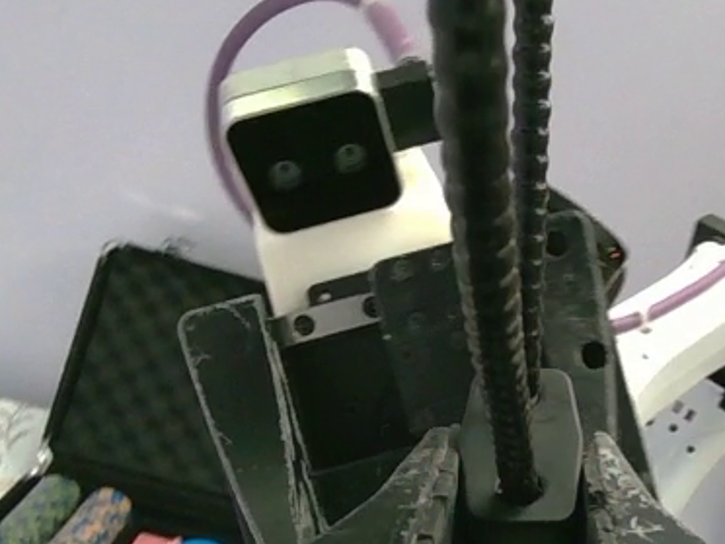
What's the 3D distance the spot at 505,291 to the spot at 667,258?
Measured point to point, the spot at 505,291 and the spot at 667,258 are 73.2 cm apart.
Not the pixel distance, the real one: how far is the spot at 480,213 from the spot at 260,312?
Straight-line distance, the spot at 480,213 to the spot at 260,312: 15.0 cm.
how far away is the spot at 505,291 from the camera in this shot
The range from the camera to the spot at 505,291 is 9.1 cm.
